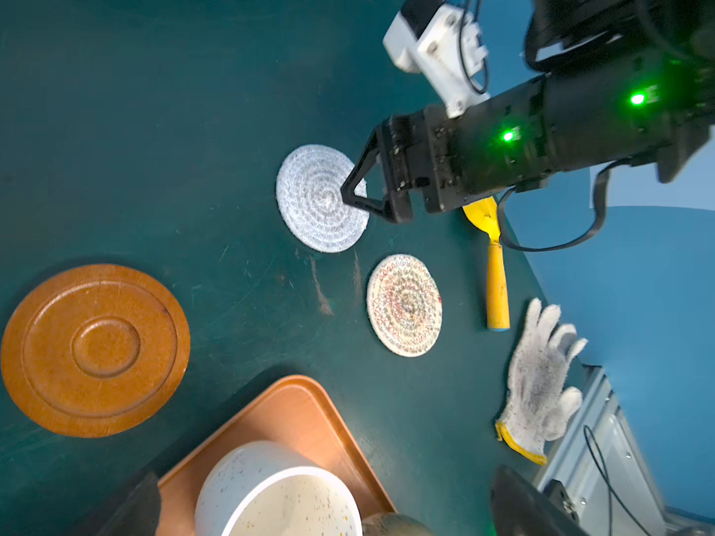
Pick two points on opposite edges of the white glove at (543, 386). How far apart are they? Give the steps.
True span ≈ 19.6 cm
Edge pixels: (522, 455), (564, 324)
Span in pixels = sqrt((564 - 522)^2 + (455 - 324)^2) = 138 px
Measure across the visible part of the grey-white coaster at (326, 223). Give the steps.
True span ≈ 10.4 cm
Edge pixels: (303, 145), (336, 251)
Span in pixels = sqrt((336 - 303)^2 + (251 - 145)^2) = 111 px
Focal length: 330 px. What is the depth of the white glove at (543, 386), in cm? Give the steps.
Depth = focal length * true span / span in pixels = 330 * 19.6 / 138 = 46.9 cm
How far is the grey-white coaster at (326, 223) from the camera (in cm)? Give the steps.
Depth = focal length * true span / span in pixels = 330 * 10.4 / 111 = 30.9 cm
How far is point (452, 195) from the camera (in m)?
0.224
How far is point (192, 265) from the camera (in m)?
0.268
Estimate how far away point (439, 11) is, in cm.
20.8
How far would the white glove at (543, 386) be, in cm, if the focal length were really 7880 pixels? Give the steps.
Depth = focal length * true span / span in pixels = 7880 * 19.6 / 138 = 1119.2 cm
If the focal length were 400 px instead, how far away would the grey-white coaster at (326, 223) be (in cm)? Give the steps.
Depth = focal length * true span / span in pixels = 400 * 10.4 / 111 = 37.5 cm
